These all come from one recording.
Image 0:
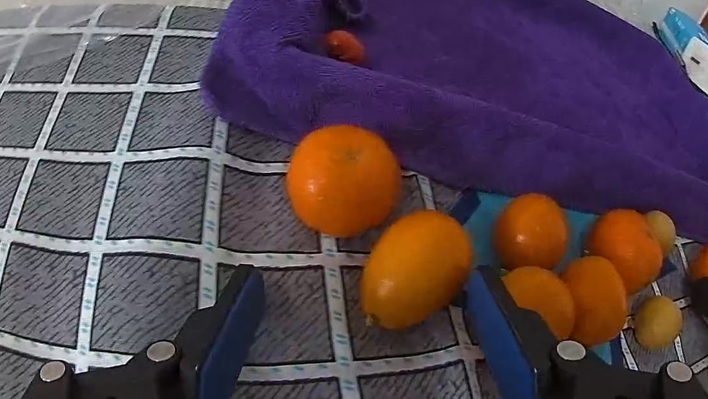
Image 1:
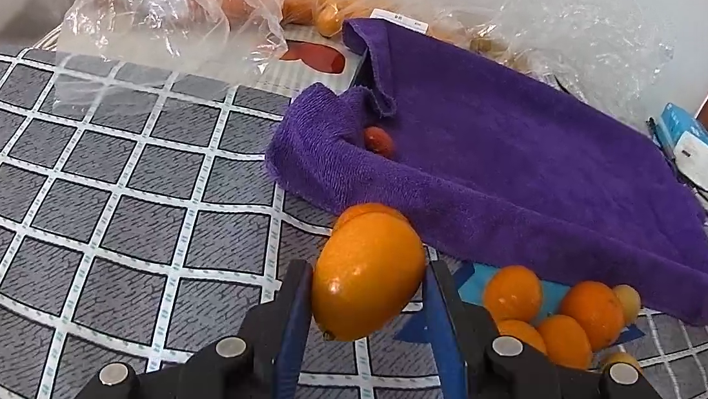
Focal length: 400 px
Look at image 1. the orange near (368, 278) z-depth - 10 cm
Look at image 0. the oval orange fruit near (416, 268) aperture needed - 3 cm
